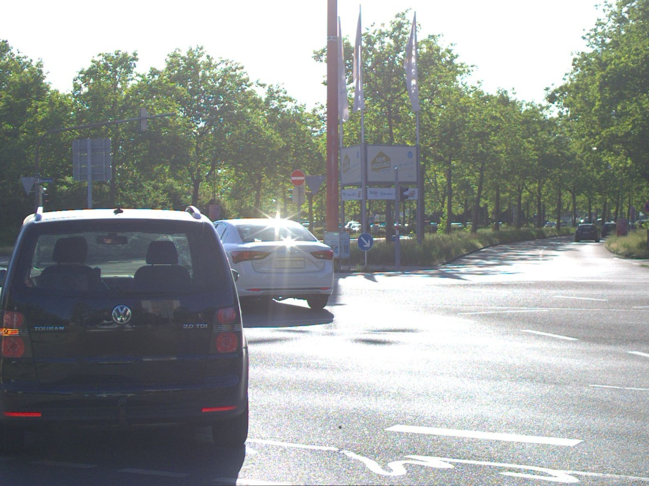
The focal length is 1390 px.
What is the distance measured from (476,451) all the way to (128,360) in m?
2.47

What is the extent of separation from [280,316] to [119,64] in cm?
5978

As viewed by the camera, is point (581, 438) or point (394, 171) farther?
point (394, 171)

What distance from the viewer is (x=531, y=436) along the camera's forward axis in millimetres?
10028

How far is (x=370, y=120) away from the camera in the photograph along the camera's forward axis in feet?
207

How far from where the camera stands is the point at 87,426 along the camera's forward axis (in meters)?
8.18

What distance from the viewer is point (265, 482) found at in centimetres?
817

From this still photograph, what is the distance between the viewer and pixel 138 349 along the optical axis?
8377 mm

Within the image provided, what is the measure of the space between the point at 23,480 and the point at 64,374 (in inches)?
26.9

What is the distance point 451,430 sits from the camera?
33.8 ft

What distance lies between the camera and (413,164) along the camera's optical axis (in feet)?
185

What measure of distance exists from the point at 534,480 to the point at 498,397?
347 cm

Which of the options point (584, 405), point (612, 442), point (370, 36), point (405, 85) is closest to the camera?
point (612, 442)

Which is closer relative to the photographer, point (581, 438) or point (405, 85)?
point (581, 438)

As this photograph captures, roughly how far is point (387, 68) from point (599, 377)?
47615 millimetres

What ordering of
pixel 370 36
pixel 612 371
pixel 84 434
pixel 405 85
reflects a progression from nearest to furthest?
pixel 84 434 < pixel 612 371 < pixel 370 36 < pixel 405 85

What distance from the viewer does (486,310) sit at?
22370 mm

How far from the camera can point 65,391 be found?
8.25m

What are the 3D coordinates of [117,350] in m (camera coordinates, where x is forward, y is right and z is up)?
(8.30, -1.24, -0.64)

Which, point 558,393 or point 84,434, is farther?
point 558,393

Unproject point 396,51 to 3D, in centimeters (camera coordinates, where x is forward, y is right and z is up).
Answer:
(6222, 322, 853)

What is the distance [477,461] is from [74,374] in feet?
8.76

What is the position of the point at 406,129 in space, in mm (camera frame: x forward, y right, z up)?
(62815, 3690, 5115)
